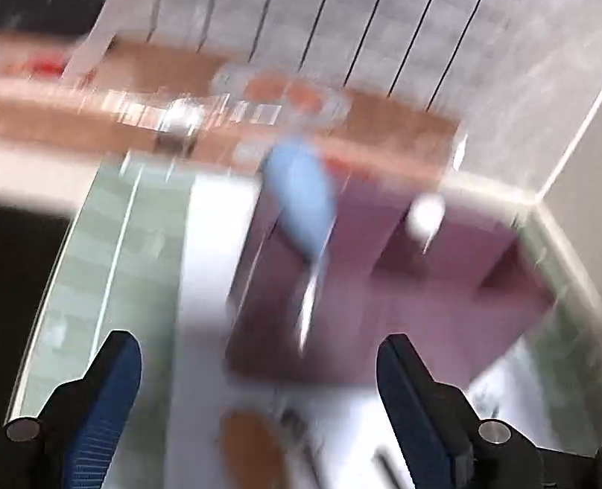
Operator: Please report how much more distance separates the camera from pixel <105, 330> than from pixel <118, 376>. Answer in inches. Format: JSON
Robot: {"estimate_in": 6.5}
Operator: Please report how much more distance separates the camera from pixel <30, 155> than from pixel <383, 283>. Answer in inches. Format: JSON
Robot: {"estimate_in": 5.1}
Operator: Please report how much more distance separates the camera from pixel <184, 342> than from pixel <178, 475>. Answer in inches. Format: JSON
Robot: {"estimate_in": 2.4}
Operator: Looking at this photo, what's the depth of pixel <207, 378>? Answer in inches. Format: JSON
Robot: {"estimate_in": 10.4}
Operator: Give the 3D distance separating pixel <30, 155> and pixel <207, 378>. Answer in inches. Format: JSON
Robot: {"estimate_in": 9.9}
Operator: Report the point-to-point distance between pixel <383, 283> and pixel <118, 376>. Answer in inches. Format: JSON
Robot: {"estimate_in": 5.8}
